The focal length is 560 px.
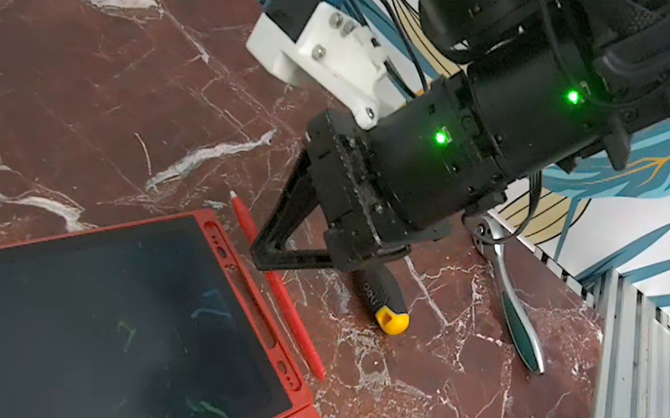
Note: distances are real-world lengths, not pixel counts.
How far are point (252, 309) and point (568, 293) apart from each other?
0.347 meters

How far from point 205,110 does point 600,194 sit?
1.346 ft

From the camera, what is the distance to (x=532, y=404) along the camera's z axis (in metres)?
0.439

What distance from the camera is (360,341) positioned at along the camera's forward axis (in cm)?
39.8

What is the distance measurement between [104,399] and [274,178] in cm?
20.6

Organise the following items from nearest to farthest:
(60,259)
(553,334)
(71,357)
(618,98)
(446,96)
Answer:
(618,98)
(446,96)
(71,357)
(60,259)
(553,334)

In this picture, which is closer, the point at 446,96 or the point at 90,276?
the point at 446,96

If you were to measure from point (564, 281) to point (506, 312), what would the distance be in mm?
181

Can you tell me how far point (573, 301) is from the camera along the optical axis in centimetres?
55.1

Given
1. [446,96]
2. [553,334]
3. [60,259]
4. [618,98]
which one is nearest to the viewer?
[618,98]

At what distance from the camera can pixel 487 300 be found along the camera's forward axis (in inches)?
19.23

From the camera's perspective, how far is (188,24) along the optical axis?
0.518 m

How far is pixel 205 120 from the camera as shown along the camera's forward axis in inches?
18.14

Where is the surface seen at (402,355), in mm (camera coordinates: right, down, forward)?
(52, 103, 409)

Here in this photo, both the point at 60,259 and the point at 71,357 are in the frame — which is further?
the point at 60,259

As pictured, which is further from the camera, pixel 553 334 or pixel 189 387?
pixel 553 334

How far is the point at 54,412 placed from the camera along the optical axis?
0.288 m

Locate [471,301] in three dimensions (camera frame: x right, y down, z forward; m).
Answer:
(0.122, 0.077, 0.478)

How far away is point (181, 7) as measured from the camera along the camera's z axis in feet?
1.736

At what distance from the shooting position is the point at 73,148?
1.278ft

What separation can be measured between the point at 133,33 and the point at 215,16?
0.283 ft

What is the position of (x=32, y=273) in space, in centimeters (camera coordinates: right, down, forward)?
(-15.9, 3.5, 32.5)

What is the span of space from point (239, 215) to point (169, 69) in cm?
13.5
